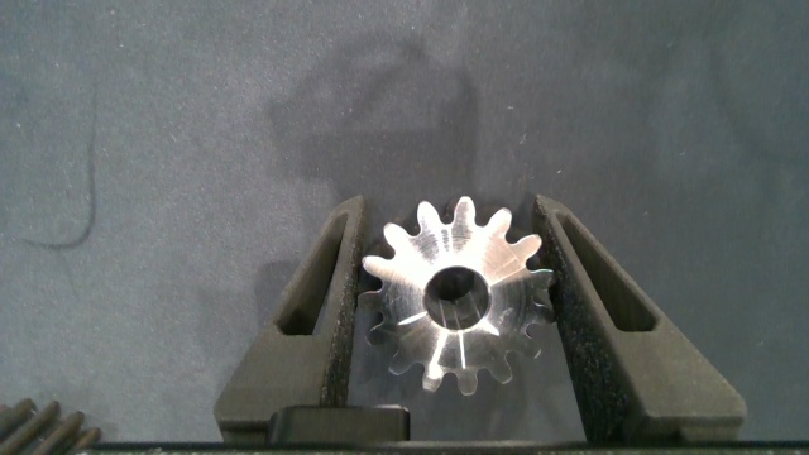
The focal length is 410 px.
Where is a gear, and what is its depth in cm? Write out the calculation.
Position in the image: (456, 305)
Edges: (456, 206), (456, 374)
Span in the image = 374 − 206 = 168 px
Physical span ≈ 4.2 cm
Depth = focal length × physical span / span in the image = 410 × 4.2 / 168 = 10.2 cm
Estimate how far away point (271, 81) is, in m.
0.120
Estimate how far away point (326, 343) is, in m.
0.073
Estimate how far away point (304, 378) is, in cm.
6.7
